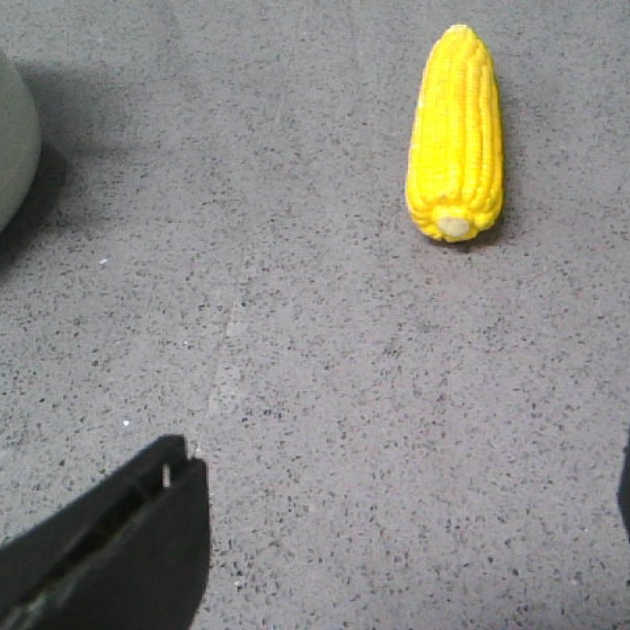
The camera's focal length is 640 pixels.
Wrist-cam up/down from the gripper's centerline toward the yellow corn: up
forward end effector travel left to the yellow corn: 235 millimetres
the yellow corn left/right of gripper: right
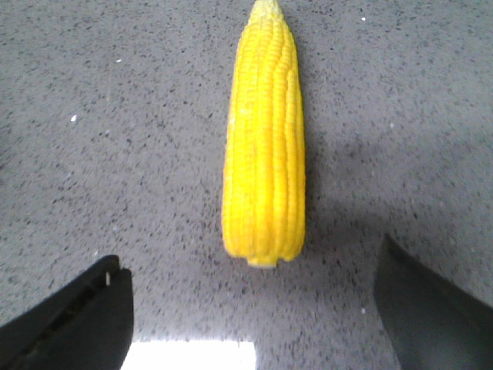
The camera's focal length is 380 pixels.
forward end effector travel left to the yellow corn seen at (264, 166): 113 millimetres
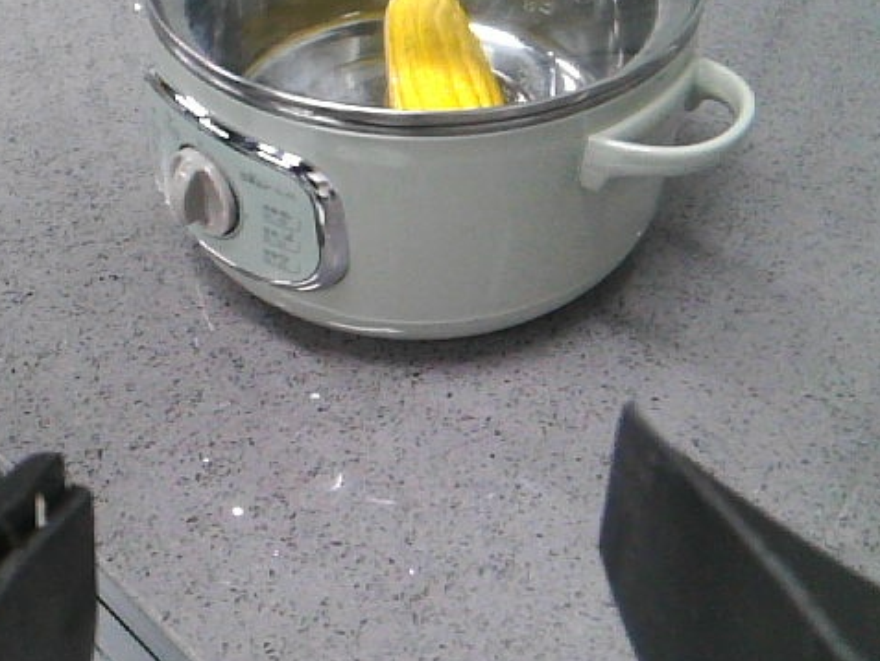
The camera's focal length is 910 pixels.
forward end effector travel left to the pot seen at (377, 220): 230 millimetres
